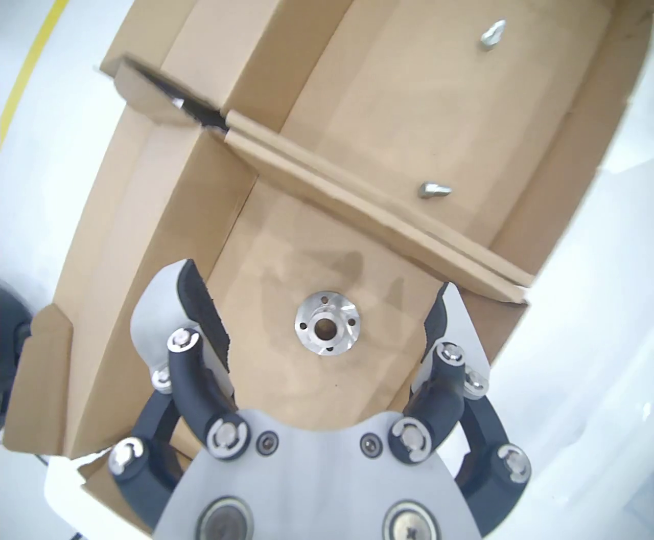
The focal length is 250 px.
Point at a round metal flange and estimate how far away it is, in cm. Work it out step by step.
Position in the image: (328, 321)
Edge pixels: (295, 323), (359, 323)
Span in the image = 359 - 295 = 64 px
Real span ≈ 5.7 cm
Distance from the camera = focal length × real span / span in the image = 250 × 5.7 / 64 = 22.3 cm
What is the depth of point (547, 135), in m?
0.181
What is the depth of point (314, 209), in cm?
20.9
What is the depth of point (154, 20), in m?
0.245
